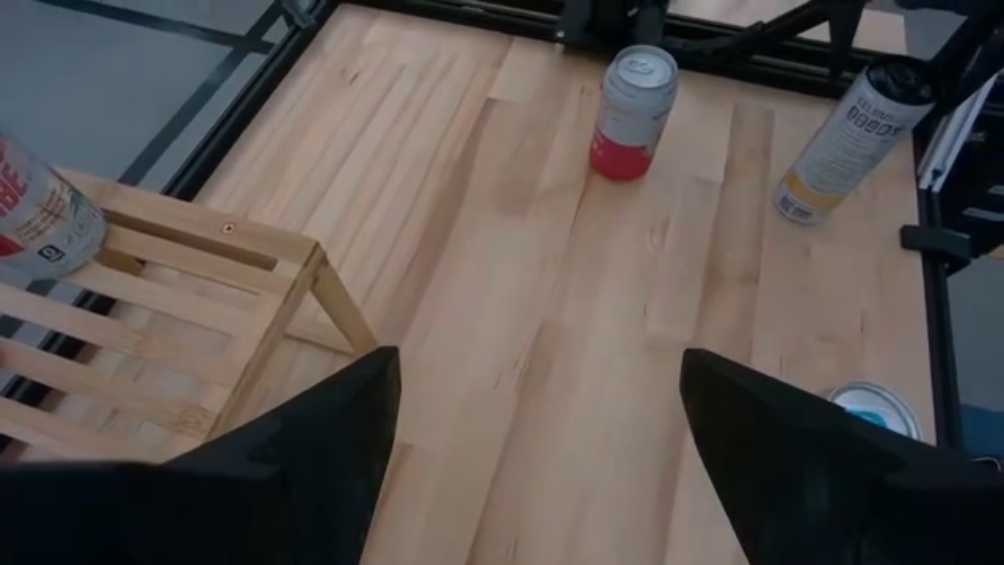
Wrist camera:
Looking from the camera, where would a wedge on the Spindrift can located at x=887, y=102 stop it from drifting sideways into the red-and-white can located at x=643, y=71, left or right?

left

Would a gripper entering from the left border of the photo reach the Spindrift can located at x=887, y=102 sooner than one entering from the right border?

no

